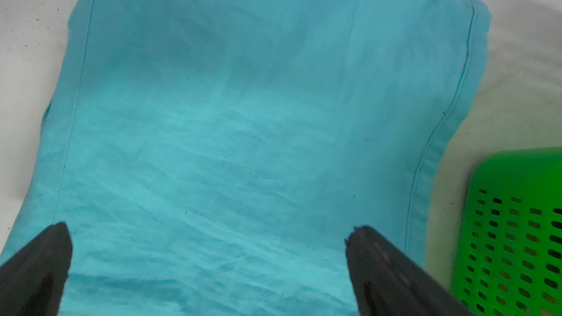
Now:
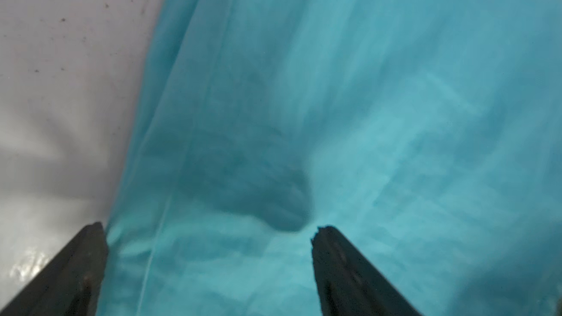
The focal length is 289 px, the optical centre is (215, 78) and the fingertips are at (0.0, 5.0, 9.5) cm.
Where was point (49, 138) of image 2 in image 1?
[33, 78]
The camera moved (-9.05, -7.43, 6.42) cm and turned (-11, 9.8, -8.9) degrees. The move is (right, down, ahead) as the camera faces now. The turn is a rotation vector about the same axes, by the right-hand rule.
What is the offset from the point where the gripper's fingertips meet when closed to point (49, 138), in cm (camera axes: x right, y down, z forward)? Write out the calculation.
In image 1: (33, 78)
Lens distortion: small
Corrected for the turn = (33, 78) rotated by (11, -9.8, 8.9) degrees = (-45, -20)
Parallax in y = -20 - 138 = -158 px
Pixels from centre = -20 - 78 = -98 px
Depth = (focal length * move down - pixels from centre * move ahead) / parallax = (289 * (-7.43) - (-98) * 6.42) / (-158) = (-2147.27 - (-629.16)) / (-158) = -1518.11 / (-158) = 9.6 cm
Right of the camera = (x - centre x) * depth / focal length = (49 - 215) * 9.6 / 289 = -5.5 cm
Down from the camera = (y - centre y) * depth / focal length = (138 - 78) * 9.6 / 289 = 2.0 cm
Offset = (right, down, depth) - fingertips = (-5.5, 2.0, 9.6) - (0.0, 5.0, 9.5) = (-5.5, -3.0, 0.1) cm
Would the fingertips close on that exact spot? no
